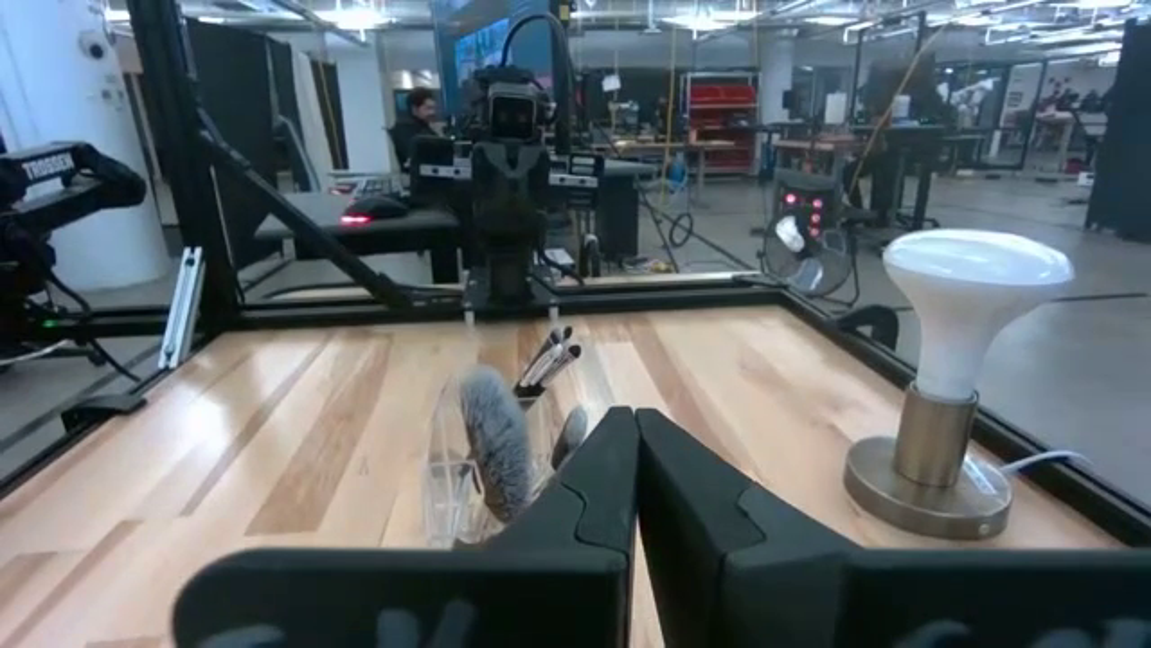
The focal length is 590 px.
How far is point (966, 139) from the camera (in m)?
4.513
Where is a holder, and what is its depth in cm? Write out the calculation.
Position in the image: (928, 488)
Edge pixels: (919, 531), (944, 402)
Apparent size = √((944 - 919)² + (531 - 402)²) = 131 px
Actual size ≈ 8.1 cm
Distance = focal length · actual size / apparent size = 590 · 8.1 / 131 = 36.5 cm
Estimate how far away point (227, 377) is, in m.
0.592
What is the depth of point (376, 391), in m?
0.560
